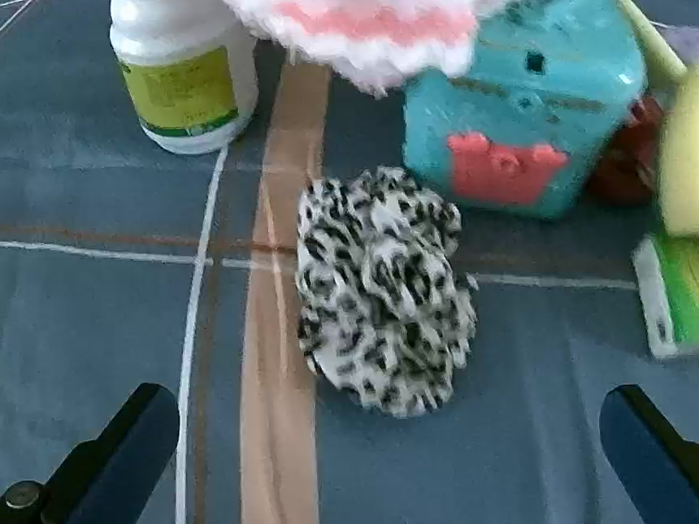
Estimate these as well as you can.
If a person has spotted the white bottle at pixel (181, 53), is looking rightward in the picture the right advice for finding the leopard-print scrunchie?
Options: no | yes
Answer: yes
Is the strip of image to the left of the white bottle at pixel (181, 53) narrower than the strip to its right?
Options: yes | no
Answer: yes
